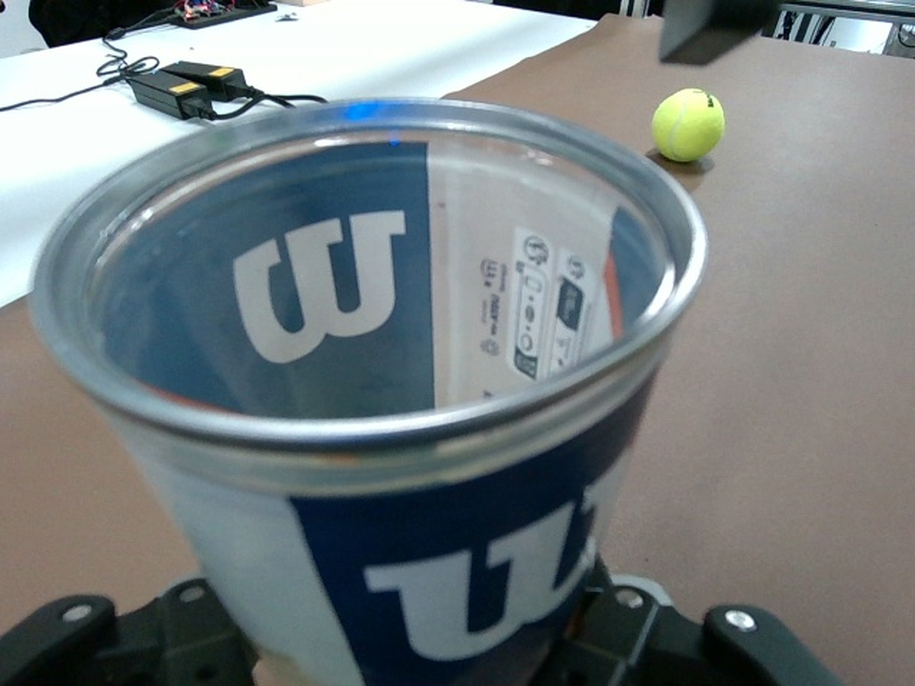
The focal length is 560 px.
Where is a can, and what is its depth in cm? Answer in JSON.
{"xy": [373, 359], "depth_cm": 15.6}
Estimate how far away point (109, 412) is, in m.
0.063
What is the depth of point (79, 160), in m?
0.573
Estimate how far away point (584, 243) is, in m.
0.119
